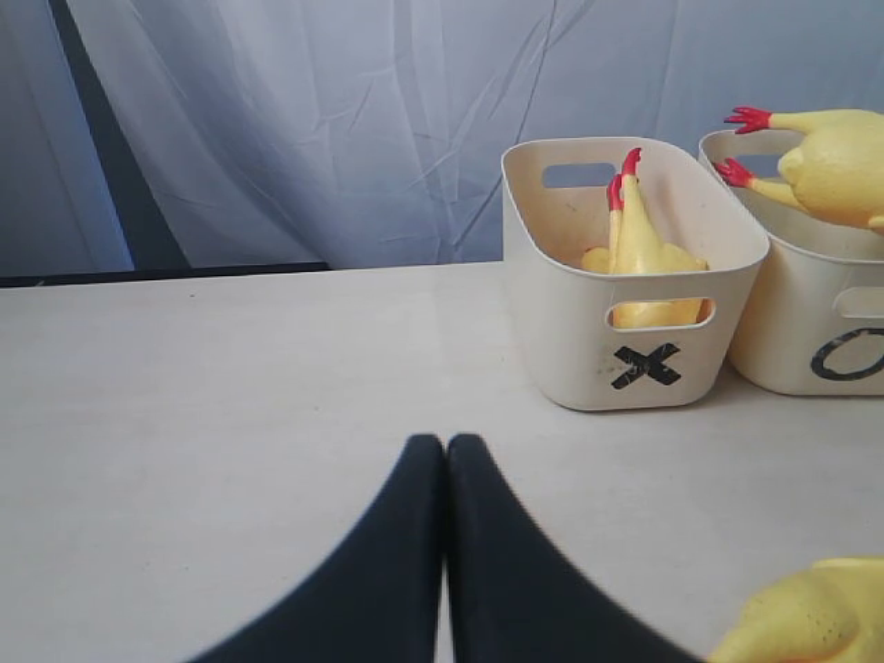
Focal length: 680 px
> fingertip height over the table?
The drop is 30.4 cm.
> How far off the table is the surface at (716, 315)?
It's 10.2 cm up.
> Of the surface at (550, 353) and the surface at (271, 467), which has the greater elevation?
The surface at (550, 353) is higher.
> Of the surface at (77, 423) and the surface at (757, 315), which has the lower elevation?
It's the surface at (77, 423).
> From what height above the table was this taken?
It's 39.9 cm up.
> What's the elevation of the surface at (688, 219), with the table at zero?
Its height is 9.9 cm.
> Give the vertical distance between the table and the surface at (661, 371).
Its height is 4.9 cm.
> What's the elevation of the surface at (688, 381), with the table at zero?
Its height is 3.3 cm.
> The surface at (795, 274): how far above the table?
Its height is 12.4 cm.
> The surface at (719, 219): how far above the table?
It's 12.5 cm up.
